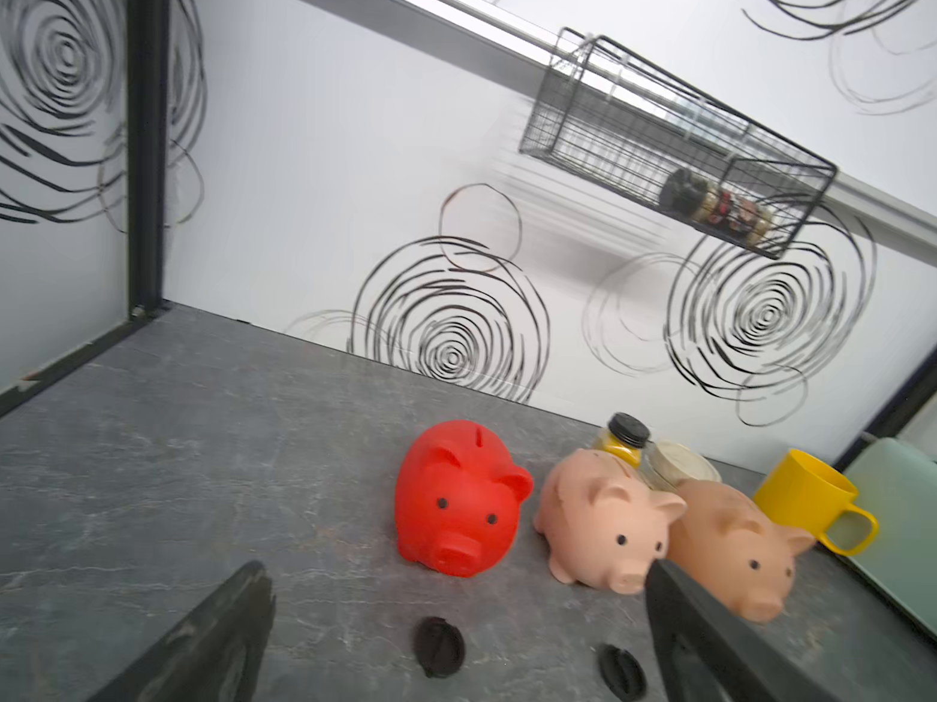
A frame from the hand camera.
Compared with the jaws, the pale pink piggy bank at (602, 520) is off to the right.
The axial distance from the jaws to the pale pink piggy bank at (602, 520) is 169 millimeters.
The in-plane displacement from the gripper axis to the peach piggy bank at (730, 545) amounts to 242 millimeters right and 219 millimeters down.
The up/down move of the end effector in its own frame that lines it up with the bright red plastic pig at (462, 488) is 127 millimeters down.
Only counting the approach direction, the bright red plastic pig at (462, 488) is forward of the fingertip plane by 151 millimeters.
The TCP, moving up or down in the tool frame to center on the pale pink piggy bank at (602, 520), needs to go 177 millimeters down.
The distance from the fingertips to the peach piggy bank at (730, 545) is 373 millimeters.
